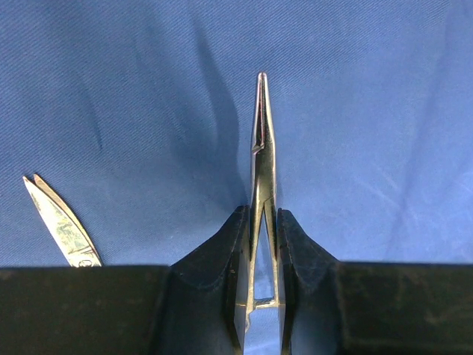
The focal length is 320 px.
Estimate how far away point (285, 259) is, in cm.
8.8
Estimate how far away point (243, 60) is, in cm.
11.0
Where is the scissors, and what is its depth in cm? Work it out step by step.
Pixel: (62, 229)
Endpoints: (48, 229), (74, 213)
Apparent size = √((74 − 48)² + (229 − 213)²) = 31 px
True size ≈ 1.1 cm
Distance from the camera = focal length × true size / apparent size = 320 × 1.1 / 31 = 11.4 cm
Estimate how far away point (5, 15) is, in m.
0.081
